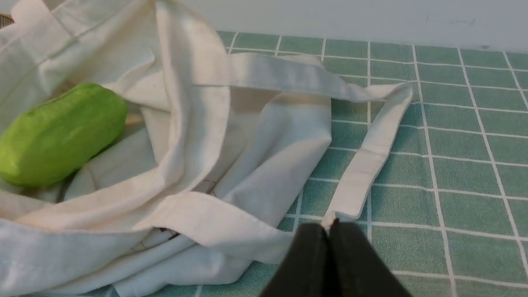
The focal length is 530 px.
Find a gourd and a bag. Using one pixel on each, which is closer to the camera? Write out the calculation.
Gourd: pixel (57, 135), depth: about 32.3 cm
Bag: pixel (166, 218), depth: about 27.9 cm
Depths: 27.9 < 32.3
Closer to the camera: bag
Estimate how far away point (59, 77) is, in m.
0.362
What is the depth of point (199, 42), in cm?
35.9
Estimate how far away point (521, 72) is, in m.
0.532
